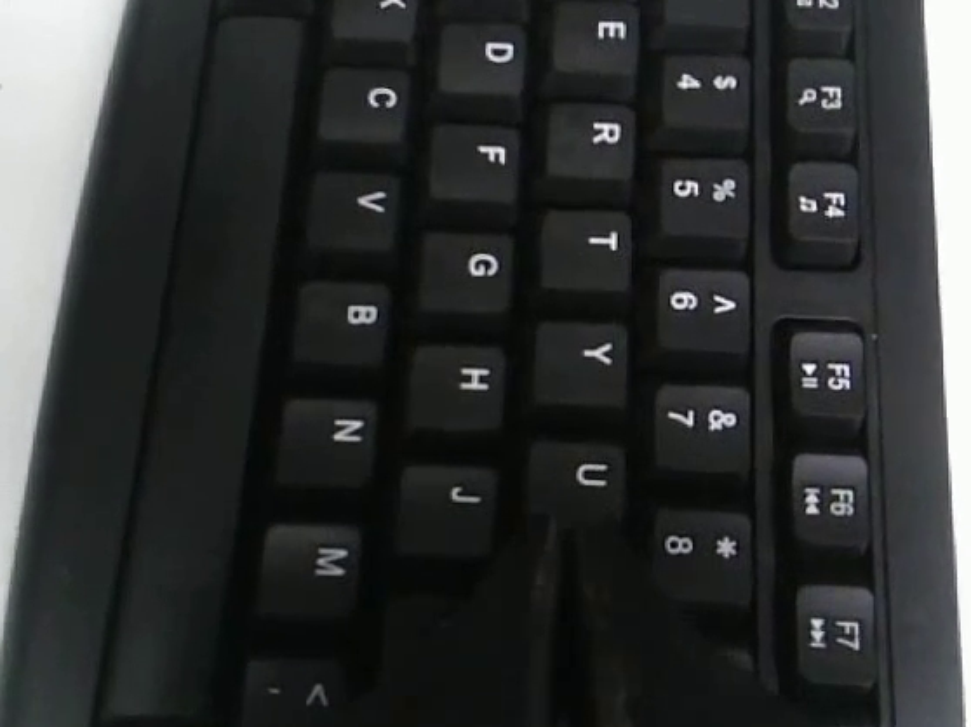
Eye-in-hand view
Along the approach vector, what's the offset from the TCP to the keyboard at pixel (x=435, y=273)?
Looks like 3.2 centimeters.

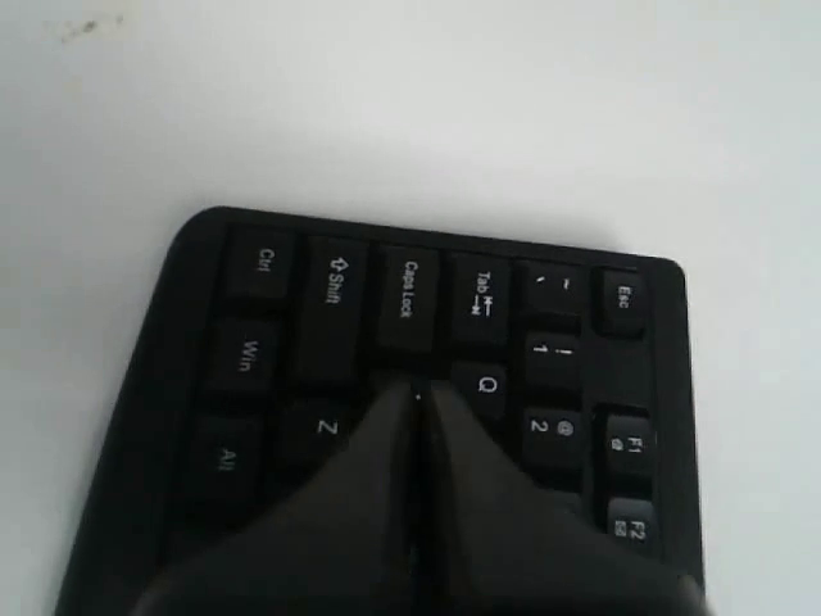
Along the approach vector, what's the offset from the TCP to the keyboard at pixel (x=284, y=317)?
Looks like 4.3 centimeters.

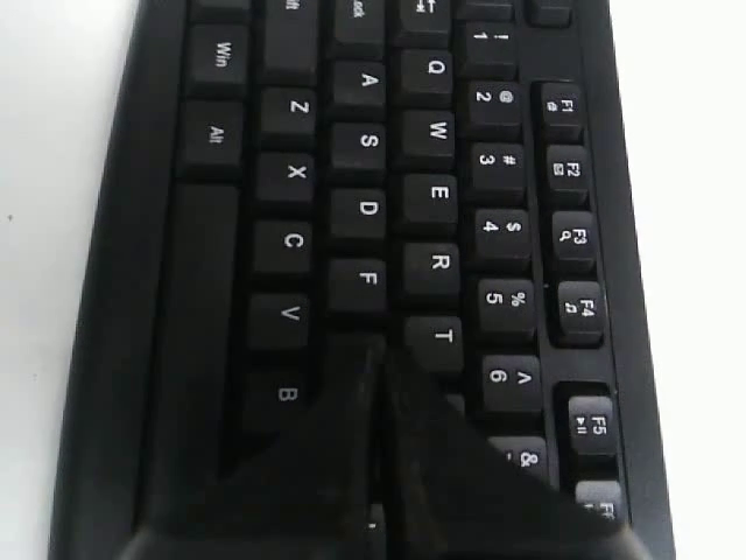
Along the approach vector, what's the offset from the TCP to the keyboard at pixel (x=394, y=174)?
Looks like 5.0 centimeters.

